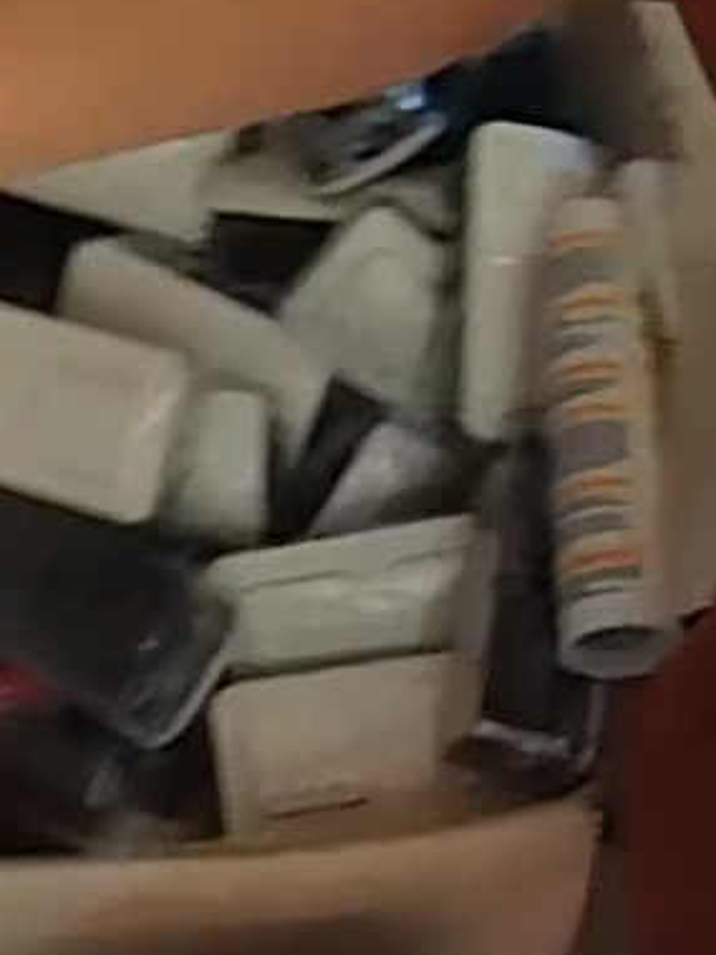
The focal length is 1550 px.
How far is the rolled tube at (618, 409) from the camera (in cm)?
64.0
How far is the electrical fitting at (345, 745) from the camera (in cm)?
71.3
